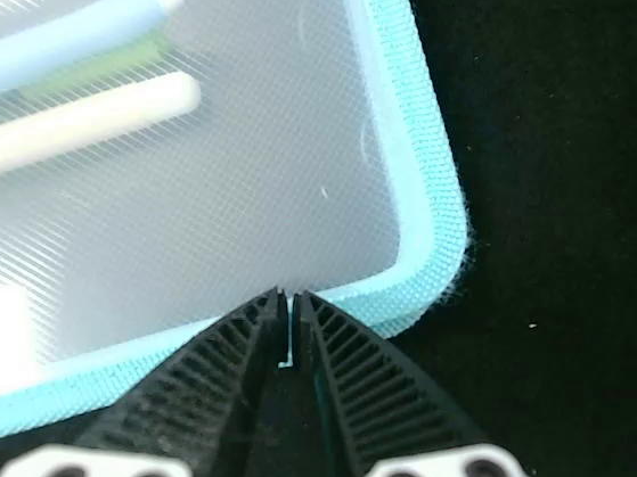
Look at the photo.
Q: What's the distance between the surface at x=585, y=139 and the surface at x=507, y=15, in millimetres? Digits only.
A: 40
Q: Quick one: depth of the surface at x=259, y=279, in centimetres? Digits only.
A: 13.9
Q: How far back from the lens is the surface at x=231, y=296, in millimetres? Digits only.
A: 140
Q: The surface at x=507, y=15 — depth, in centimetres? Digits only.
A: 14.2
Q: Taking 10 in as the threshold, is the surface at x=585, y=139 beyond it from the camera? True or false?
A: false
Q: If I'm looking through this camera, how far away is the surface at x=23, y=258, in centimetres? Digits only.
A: 14.5
